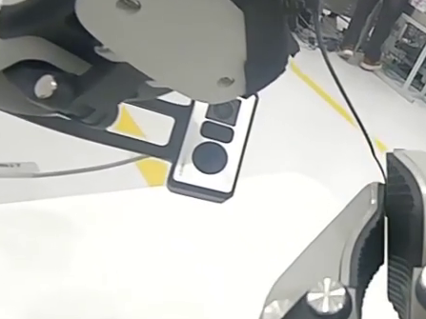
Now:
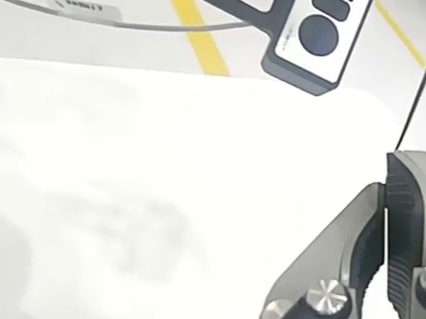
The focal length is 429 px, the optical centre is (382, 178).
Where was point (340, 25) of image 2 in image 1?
[227, 146]
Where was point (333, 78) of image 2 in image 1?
[227, 189]
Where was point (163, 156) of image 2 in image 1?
[99, 275]
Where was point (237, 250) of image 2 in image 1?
out of view
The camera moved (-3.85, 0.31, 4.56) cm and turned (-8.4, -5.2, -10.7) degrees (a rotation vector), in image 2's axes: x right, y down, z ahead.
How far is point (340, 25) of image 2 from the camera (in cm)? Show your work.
Same point in image 1: (227, 146)
Lens distortion: small
Corrected for the turn = (227, 146) rotated by (8.4, 5.2, 10.7) degrees = (281, 59)
Shift in x = 281 - 340 = -59 px
Pixels from centre = 281 - 382 = -101 px
Depth = (focal length * move right - pixels from centre * move ahead) / shift = (429 * (-3.85) - (-101) * 4.56) / (-59) = (-1651.65 - (-460.56)) / (-59) = -1191.09 / (-59) = 20.2 cm
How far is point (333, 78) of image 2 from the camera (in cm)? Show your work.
Same point in image 1: (227, 189)
Lens distortion: small
Corrected for the turn = (227, 189) rotated by (8.4, 5.2, 10.7) degrees = (275, 102)
Shift in x = 275 - 333 = -58 px
Pixels from centre = 275 - 382 = -107 px
Depth = (focal length * move right - pixels from centre * move ahead) / shift = (429 * (-3.85) - (-107) * 4.56) / (-58) = (-1651.65 - (-487.92)) / (-58) = -1163.73 / (-58) = 20.1 cm
